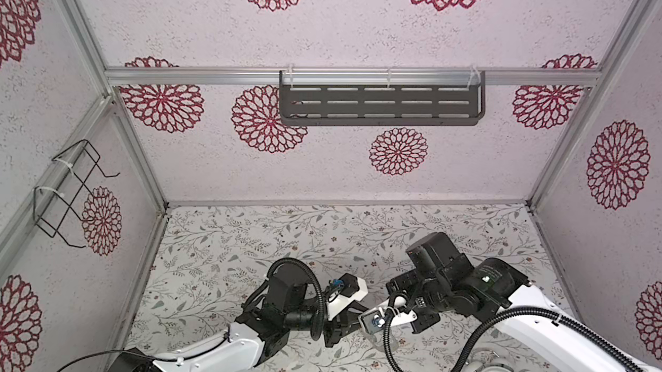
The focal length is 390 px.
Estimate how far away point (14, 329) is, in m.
0.71
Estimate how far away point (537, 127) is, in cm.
108.4
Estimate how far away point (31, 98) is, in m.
0.74
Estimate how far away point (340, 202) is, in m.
1.27
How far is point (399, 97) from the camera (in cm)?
95.4
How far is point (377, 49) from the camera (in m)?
0.91
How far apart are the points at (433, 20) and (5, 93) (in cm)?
84.2
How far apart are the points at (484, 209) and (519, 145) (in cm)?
21.2
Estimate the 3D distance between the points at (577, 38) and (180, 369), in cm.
105.7
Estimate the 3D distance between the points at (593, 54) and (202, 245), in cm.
110.8
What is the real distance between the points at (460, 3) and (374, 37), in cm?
19.2
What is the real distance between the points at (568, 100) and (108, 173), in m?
1.14
